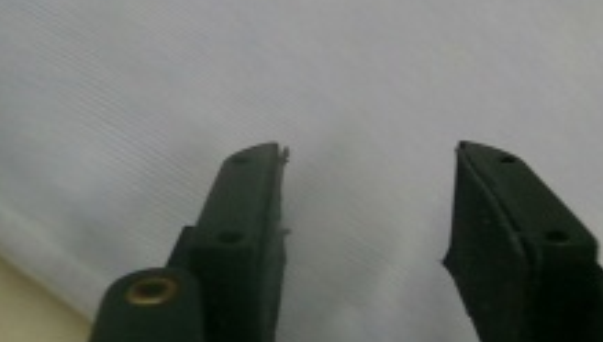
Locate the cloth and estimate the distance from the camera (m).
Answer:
(389, 1), 0.185 m

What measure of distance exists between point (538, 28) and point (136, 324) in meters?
0.186

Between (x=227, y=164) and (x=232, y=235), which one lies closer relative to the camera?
(x=232, y=235)

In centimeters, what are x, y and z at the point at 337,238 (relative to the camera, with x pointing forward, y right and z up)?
(15.1, 0.9, -1.7)

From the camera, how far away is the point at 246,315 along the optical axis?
0.073 meters

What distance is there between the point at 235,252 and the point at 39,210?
69 millimetres

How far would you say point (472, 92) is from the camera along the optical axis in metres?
0.184

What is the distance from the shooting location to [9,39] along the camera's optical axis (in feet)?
0.450

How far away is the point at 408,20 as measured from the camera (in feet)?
0.606

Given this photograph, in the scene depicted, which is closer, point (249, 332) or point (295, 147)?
point (249, 332)

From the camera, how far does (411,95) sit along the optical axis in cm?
17.5

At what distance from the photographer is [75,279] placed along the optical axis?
0.389 ft

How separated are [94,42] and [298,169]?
59 mm

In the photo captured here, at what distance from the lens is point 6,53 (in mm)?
136

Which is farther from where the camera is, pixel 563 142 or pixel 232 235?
pixel 563 142

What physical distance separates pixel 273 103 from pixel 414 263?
0.181 feet

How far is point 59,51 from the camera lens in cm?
14.0

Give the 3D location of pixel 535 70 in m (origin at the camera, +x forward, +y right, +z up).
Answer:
(0.196, 0.078, 0.033)
